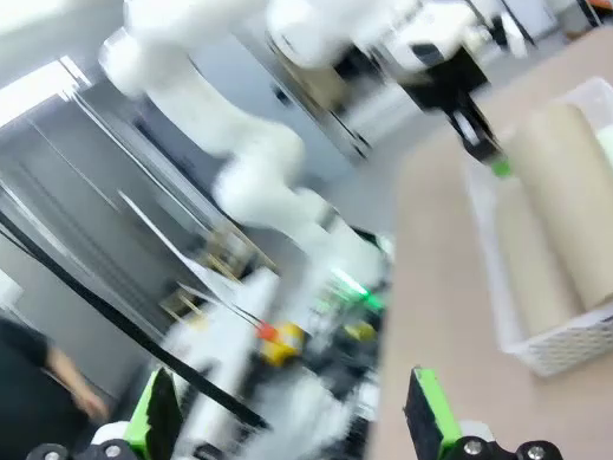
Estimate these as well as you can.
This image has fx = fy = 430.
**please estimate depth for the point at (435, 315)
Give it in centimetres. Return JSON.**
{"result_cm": 50}

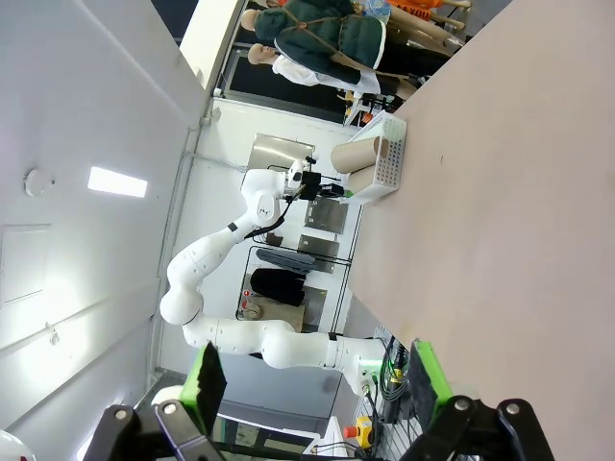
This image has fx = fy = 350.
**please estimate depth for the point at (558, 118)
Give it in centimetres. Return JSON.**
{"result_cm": 30}

